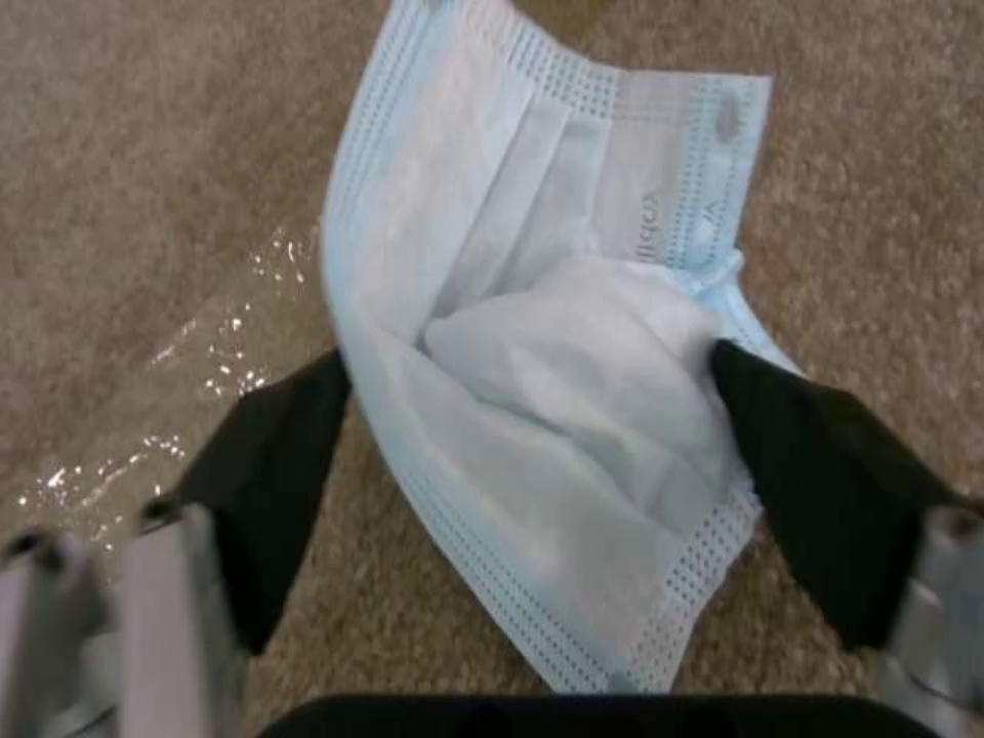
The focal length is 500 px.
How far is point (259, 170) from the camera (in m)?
0.185
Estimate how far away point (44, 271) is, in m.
0.176
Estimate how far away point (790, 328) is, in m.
0.137
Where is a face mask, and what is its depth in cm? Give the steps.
Position in the image: (517, 180)
Edge pixels: (342, 345), (773, 345)
Apparent size = 773 − 342 = 431 px
True size ≈ 11.7 cm
Depth = focal length × true size / apparent size = 500 × 11.7 / 431 = 13.6 cm
